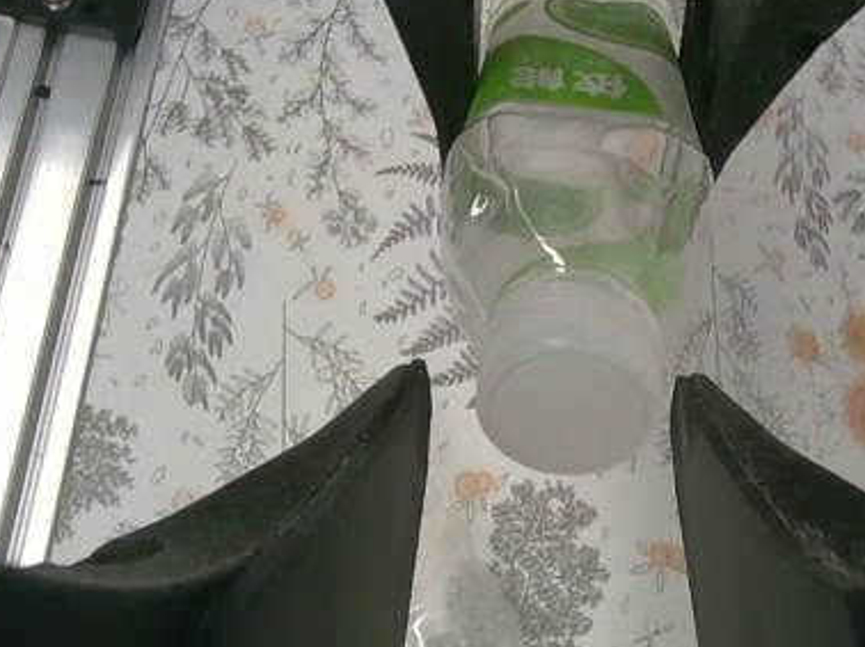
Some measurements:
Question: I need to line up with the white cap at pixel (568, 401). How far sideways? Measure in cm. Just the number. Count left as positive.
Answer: -0.3

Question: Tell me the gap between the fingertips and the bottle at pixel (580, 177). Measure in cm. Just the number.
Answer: 5.0

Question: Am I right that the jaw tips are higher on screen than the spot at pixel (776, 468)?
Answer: yes

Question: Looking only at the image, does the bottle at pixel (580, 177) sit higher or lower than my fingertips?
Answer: higher

